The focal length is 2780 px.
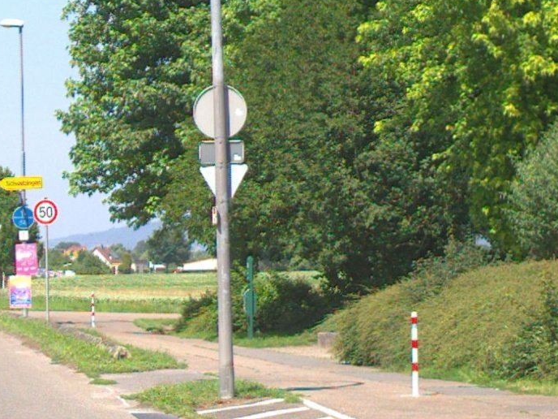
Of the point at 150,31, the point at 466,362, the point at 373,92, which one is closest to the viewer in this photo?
the point at 466,362

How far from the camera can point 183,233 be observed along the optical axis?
71966 millimetres

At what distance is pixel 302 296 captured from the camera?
64.4 metres

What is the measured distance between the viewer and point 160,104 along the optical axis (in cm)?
6775

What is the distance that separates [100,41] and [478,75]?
1156 cm

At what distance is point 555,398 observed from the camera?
29.7 m

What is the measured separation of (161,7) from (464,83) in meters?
14.5

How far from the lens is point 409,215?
186 feet

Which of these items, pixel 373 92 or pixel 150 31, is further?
pixel 150 31

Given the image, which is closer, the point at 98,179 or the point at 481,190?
the point at 481,190

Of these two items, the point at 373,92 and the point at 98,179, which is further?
the point at 98,179

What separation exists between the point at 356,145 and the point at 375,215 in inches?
60.7

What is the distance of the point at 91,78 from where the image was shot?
7077 centimetres

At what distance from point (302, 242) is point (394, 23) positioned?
6.11 metres

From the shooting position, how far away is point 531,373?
112 feet

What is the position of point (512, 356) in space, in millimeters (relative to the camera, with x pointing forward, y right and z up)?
(35270, 2929, -1833)

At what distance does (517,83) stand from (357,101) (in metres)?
4.17

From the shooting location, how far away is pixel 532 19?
52.7 metres

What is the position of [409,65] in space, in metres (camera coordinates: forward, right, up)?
(55.18, 2.56, 2.82)

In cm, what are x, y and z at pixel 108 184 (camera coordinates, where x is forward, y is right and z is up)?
(7003, -429, 63)

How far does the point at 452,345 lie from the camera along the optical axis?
3799cm

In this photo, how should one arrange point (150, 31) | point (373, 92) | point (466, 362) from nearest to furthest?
point (466, 362), point (373, 92), point (150, 31)

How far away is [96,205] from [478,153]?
455 inches
